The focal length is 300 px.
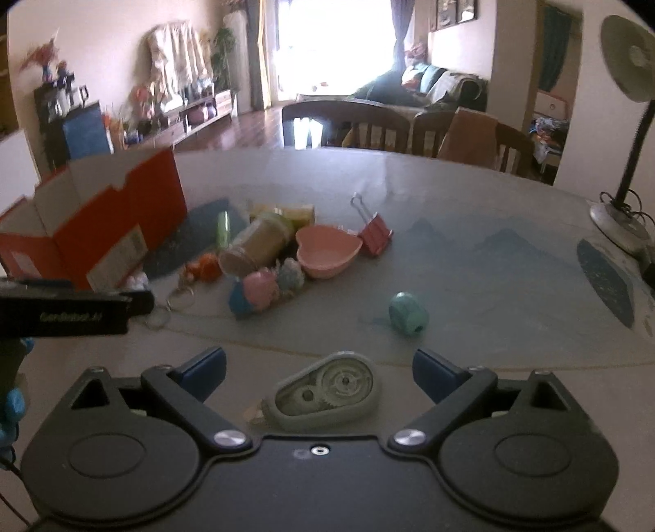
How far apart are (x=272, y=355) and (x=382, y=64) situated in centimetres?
479.1

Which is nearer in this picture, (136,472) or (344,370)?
(136,472)

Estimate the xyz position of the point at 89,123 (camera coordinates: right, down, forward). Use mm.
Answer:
(-1726, -1166, 1524)

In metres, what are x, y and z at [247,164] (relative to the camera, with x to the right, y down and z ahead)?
(-0.138, -0.215, 0.523)

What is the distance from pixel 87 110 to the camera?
1464 millimetres

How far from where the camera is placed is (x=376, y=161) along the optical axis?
1.706 ft

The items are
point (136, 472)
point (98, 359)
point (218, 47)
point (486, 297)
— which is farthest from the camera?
point (218, 47)

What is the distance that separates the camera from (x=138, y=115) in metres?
2.42

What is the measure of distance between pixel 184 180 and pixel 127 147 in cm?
243.6

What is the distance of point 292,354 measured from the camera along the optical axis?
233mm

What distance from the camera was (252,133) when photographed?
3.22 m

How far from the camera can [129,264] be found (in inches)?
11.71

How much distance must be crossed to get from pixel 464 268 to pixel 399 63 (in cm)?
465.0

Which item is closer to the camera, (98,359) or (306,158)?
(98,359)

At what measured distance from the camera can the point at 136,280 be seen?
0.978 feet

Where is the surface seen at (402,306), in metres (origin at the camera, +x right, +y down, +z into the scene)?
(0.065, 0.021, 0.241)

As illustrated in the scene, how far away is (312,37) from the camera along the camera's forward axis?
3.48m

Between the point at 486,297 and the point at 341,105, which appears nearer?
the point at 486,297

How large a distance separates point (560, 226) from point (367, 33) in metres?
4.61

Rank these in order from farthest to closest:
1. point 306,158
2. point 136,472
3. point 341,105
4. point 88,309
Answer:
point 341,105 → point 306,158 → point 88,309 → point 136,472

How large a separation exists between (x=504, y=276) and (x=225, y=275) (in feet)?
0.99

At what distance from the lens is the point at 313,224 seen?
33.9 cm

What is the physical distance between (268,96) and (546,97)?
4509 millimetres
